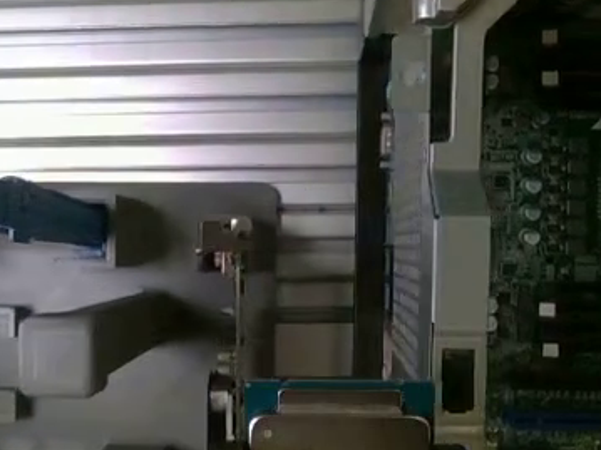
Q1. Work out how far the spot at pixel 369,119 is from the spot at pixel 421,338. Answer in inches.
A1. 6.5in

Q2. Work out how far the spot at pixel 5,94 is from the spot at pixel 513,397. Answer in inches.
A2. 13.0in

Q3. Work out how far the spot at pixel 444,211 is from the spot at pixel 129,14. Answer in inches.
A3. 10.0in

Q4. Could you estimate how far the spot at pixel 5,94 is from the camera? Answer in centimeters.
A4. 38.0cm

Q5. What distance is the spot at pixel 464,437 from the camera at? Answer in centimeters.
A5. 19.8cm

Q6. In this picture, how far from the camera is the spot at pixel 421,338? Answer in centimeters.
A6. 21.5cm

